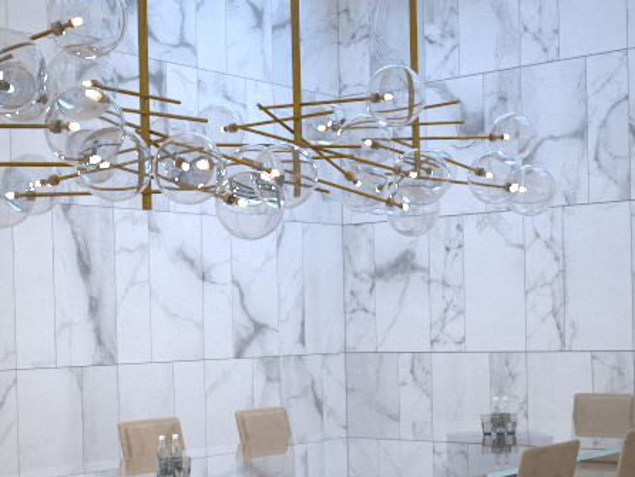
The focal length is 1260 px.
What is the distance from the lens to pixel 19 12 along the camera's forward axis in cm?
948

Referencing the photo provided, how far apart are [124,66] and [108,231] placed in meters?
1.35

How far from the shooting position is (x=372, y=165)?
6.61 meters

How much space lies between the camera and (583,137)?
1086cm

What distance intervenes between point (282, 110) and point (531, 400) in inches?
138

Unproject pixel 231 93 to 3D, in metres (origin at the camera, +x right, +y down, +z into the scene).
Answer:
(-0.76, -1.27, 11.27)

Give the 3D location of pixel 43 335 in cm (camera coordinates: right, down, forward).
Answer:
(-206, 73, 943)

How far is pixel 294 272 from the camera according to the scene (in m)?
11.8

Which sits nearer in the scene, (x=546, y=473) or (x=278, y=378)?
(x=546, y=473)

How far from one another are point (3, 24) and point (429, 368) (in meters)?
4.94

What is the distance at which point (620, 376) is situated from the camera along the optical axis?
10.5 m

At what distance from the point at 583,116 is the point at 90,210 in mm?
4222

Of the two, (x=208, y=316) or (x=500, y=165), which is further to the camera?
(x=208, y=316)

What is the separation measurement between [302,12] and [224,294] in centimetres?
292

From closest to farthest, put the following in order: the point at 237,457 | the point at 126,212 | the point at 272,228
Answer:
the point at 272,228, the point at 237,457, the point at 126,212

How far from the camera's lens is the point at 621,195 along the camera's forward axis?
10612 mm

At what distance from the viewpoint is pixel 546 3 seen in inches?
439

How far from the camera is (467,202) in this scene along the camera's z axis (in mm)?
11541

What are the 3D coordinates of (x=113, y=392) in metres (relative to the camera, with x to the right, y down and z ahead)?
(-1.62, 1.22, 9.94)

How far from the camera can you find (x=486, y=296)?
1137cm

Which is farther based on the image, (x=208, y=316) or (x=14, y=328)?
(x=208, y=316)

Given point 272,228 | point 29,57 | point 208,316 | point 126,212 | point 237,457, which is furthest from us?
point 208,316

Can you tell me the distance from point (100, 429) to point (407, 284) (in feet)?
11.4
